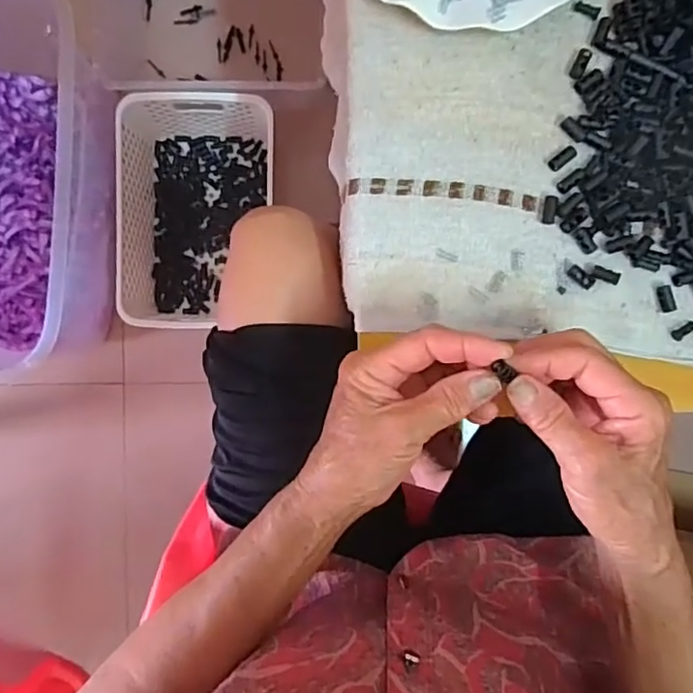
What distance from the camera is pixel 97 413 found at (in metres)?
0.902

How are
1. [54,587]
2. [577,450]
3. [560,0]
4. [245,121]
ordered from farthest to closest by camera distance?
[54,587] > [245,121] > [560,0] > [577,450]

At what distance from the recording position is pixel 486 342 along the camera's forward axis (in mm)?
319

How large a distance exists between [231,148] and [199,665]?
2.389 ft

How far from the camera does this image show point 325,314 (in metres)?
0.445

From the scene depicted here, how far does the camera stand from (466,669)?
33.5cm

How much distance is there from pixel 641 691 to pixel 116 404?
76.3cm

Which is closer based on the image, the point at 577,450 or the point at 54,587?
the point at 577,450

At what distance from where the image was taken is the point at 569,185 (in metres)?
0.394

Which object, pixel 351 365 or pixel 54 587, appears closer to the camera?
pixel 351 365

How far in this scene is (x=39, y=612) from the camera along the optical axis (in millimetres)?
888

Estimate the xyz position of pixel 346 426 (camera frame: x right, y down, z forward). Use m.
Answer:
(0.000, 0.044, 0.321)

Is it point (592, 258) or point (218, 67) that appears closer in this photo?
point (592, 258)

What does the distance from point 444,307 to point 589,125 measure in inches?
6.18

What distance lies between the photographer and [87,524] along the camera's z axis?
91.2 centimetres

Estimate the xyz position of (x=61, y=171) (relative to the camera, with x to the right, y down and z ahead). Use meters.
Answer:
(-0.313, -0.192, 0.639)

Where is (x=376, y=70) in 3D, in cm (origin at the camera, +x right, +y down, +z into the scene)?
(2.0, -18.6, 39.2)

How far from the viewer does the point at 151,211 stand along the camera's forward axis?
2.839 ft

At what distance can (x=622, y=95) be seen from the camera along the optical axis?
0.392m

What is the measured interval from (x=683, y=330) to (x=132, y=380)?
74.7 centimetres

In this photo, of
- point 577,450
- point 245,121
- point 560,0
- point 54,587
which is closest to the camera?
point 577,450

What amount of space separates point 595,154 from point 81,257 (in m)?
0.667

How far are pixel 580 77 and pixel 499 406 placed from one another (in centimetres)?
23.5
